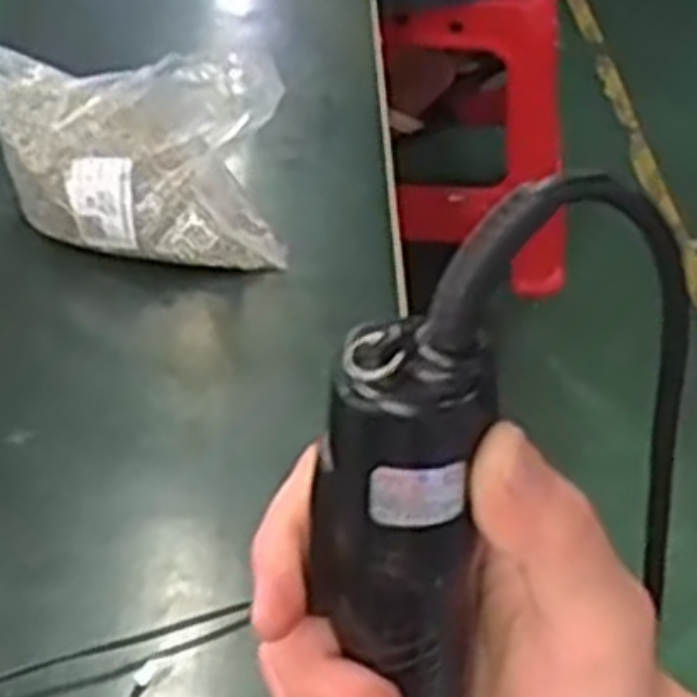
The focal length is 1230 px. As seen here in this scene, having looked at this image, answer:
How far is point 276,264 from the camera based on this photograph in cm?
77.4

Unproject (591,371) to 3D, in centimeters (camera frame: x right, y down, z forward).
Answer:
(35.1, 3.3, 175.5)

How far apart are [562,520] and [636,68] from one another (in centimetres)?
244.1

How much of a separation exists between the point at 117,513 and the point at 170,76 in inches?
10.88

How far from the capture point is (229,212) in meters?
0.765

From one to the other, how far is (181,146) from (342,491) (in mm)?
504

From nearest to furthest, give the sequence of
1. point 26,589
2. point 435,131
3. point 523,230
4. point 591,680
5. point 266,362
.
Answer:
point 523,230 < point 591,680 < point 26,589 < point 266,362 < point 435,131

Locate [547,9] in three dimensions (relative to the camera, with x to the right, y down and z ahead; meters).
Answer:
(0.284, -0.485, 1.731)

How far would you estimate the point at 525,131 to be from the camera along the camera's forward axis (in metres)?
1.741

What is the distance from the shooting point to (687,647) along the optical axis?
1.317 meters

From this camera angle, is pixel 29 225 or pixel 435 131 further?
pixel 435 131

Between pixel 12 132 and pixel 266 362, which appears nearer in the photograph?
pixel 266 362

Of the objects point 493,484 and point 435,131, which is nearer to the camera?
point 493,484

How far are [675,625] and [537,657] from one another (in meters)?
1.088

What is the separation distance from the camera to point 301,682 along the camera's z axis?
0.320 m

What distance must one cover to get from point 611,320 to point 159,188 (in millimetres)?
1105

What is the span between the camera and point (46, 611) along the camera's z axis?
56.7cm

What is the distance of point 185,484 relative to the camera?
0.640m

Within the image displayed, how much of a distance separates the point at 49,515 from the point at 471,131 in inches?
57.45

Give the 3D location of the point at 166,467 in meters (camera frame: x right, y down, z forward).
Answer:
(-0.095, 0.062, 0.650)

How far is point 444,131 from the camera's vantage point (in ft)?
6.421

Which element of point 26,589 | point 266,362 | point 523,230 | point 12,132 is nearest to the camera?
point 523,230

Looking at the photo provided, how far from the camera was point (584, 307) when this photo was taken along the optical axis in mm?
1775
